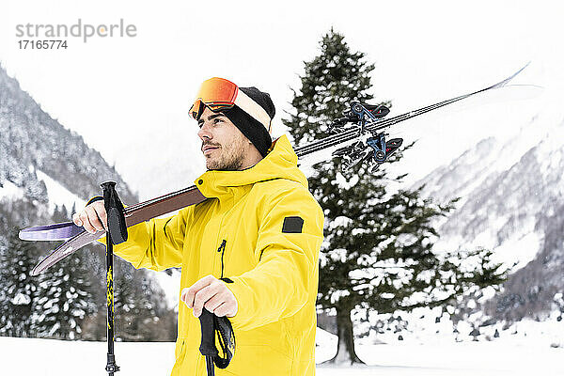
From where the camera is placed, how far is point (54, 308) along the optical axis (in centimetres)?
1147

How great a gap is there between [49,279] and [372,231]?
611 centimetres

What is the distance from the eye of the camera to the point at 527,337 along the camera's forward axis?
42.1 ft

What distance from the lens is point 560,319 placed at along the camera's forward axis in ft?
44.0

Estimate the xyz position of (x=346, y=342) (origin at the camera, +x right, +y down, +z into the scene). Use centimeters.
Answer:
(75, 179, 784)

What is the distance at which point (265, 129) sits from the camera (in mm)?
1464

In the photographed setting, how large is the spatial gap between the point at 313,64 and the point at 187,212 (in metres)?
6.56

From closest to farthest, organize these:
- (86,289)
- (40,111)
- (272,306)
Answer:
(272,306), (86,289), (40,111)

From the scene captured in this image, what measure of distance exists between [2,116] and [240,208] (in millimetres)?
14688

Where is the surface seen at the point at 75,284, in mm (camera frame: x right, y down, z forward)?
(-3477, 1624, 11406)

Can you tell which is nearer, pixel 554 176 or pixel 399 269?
pixel 399 269

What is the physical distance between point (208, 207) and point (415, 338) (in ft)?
35.9

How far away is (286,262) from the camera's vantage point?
40.9 inches

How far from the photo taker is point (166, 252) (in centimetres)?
154

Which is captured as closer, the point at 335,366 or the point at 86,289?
the point at 335,366

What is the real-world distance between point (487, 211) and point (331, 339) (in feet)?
18.2

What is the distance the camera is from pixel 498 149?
1555cm

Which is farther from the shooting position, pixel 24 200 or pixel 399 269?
pixel 24 200

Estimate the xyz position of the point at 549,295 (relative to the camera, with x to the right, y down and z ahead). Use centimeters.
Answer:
(533, 215, 1350)

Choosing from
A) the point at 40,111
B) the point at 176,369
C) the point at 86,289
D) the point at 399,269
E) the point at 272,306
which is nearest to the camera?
the point at 272,306

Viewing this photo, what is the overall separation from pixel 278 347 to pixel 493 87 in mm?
1583

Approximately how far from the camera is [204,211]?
1.46m

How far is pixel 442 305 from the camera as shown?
7652 millimetres
